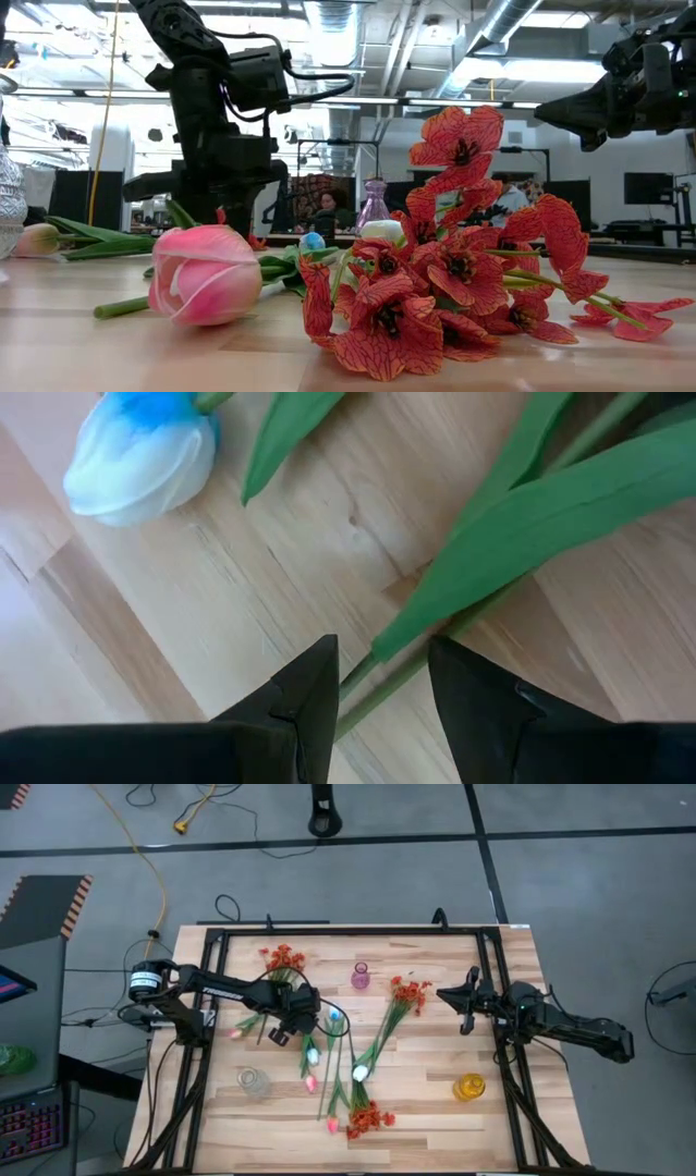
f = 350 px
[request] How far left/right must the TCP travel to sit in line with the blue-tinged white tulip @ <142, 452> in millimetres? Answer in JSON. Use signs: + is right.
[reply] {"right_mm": -69}
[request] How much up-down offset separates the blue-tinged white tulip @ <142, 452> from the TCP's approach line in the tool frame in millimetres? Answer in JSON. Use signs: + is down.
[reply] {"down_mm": -58}
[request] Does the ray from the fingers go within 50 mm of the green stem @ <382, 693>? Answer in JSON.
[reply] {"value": true}
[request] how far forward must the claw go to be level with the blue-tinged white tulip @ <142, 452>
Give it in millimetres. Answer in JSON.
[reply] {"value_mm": 8}
